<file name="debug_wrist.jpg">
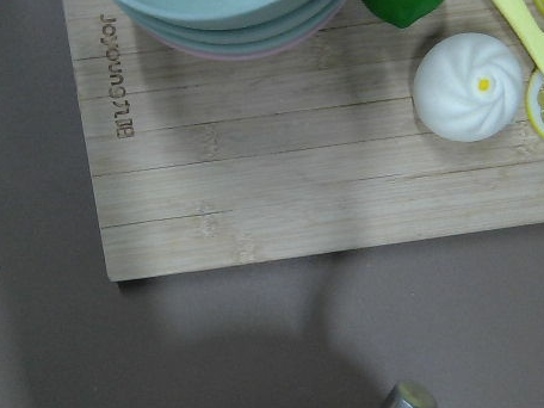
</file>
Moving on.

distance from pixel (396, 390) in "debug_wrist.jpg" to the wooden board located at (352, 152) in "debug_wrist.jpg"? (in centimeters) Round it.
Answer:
15
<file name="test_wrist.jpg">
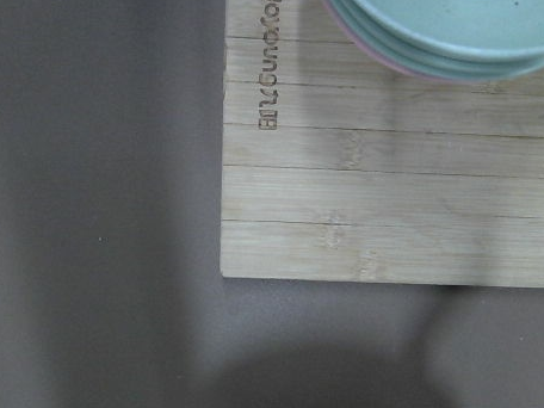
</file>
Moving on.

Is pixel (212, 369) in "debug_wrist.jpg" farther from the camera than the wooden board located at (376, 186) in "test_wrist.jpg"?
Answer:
yes
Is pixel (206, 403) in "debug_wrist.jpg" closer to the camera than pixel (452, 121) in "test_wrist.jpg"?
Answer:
no
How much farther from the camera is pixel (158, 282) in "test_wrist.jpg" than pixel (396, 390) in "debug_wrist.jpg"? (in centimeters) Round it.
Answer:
10
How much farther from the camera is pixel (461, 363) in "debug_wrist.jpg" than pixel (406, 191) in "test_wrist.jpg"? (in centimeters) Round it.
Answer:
5
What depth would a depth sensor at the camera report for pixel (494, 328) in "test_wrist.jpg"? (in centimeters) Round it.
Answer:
33
